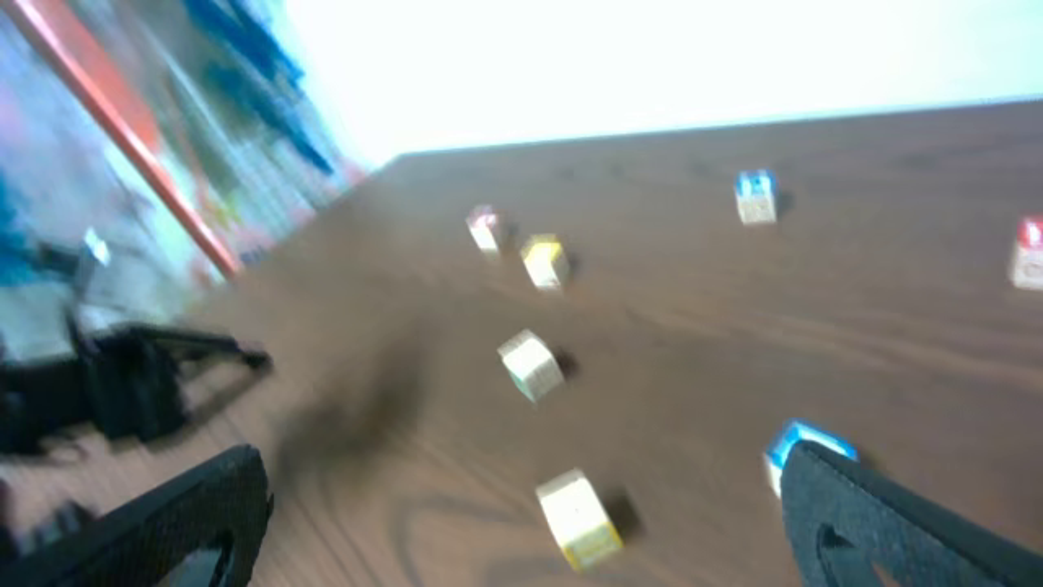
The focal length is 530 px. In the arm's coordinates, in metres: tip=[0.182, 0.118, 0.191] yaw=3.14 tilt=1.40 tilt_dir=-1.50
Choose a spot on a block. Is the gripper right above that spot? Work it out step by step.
Block: pixel (584, 532)
Spot straight below the gripper: below the image
Offset right in the image ≈ -0.034 m
Offset up in the image ≈ 0.096 m
Image right, in the arm's axes = (cos(yaw), sin(yaw)) = (cos(3.14), sin(3.14)) = (-1.000, 0.002)
Image up, in the arm's axes = (-sin(yaw), cos(yaw)) = (-0.002, -1.000)
Move = offset right × image right + offset up × image up = -0.034 × (-1.000, 0.002) + 0.096 × (-0.002, -1.000) = (0.034, -0.096) m
Target = tip + move = (0.182, 0.118) + (0.034, -0.096) = (0.216, 0.022) m
Length of the move = √(0.034² + (-0.096)²) = 0.102 m
Lined up (within 0.02 m)? 0.102 ≥ 0.02, so no
